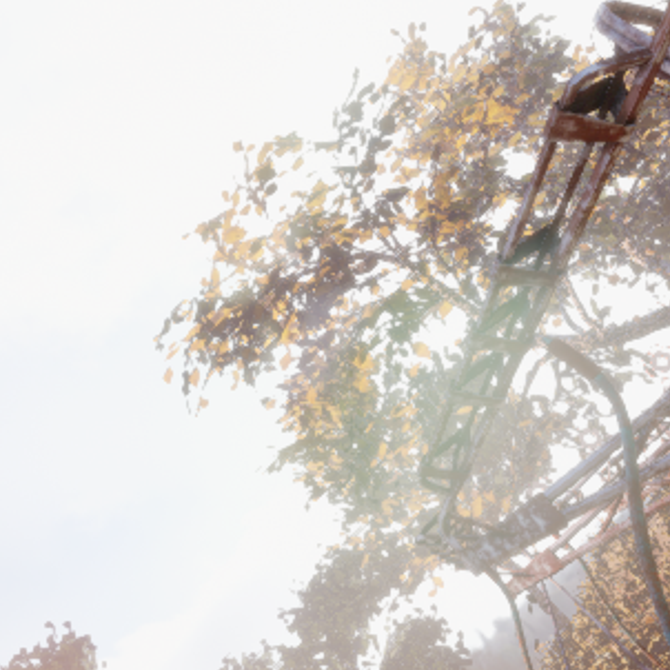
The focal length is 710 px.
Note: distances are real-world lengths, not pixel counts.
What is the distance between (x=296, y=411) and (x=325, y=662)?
19334mm

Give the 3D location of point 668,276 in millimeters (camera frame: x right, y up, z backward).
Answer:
(18399, 3468, -41231)

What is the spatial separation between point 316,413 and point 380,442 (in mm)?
28189

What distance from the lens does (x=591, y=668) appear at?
35157 millimetres

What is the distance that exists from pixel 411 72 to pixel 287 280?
24680mm

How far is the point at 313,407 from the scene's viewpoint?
60749 millimetres

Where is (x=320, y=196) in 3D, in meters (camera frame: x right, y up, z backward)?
(-0.77, 6.06, -30.29)

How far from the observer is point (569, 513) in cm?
331

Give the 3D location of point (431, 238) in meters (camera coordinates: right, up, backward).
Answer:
(4.35, 4.65, -33.59)

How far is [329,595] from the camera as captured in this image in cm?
5784

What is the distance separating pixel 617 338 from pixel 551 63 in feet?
62.8

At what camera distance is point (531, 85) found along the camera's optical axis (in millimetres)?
46389

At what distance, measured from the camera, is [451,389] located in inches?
100

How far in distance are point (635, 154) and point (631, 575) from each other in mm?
21988

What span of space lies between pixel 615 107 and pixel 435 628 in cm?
6023

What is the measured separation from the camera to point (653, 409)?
3544 mm

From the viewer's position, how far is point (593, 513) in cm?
537

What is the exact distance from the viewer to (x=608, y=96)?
6.19ft
